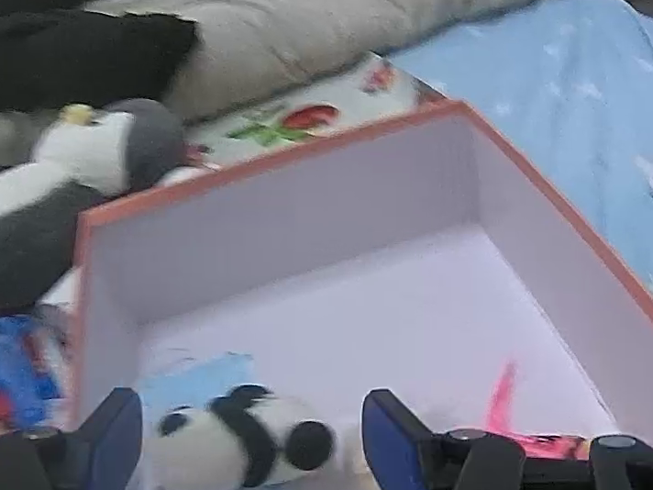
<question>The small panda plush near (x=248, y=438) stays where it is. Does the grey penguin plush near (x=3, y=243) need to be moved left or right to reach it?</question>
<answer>Right</answer>
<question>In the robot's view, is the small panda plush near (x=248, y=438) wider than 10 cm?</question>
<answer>No</answer>
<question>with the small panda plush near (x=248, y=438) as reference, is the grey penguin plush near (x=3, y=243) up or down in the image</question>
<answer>Up</answer>
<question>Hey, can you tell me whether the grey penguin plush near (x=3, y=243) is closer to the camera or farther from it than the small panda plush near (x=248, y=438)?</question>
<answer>Farther</answer>
